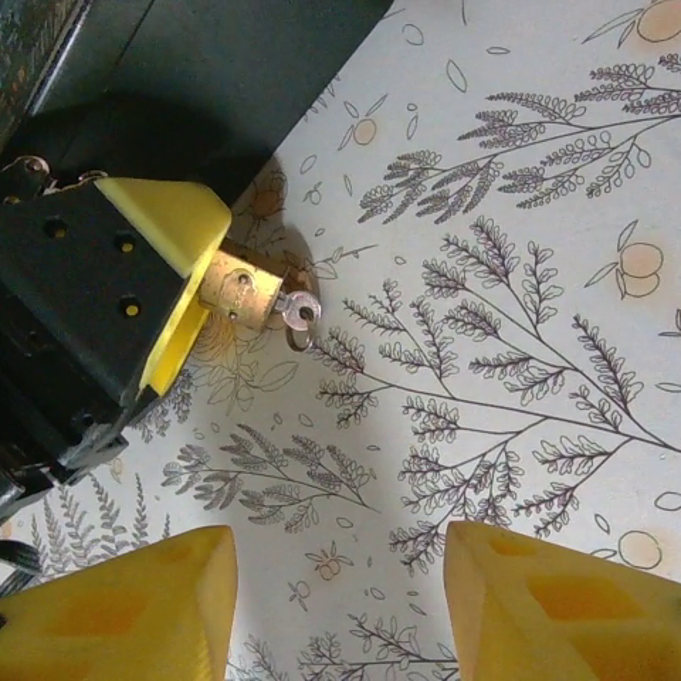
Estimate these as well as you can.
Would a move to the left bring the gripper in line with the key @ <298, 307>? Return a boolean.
True
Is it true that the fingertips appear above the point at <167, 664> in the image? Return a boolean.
True.
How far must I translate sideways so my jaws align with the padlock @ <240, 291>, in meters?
0.031 m to the left.
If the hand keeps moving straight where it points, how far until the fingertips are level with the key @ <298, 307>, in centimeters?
Around 11.1 cm.
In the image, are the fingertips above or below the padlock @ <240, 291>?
Below.
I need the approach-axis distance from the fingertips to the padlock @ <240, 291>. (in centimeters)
Around 10.2 cm.
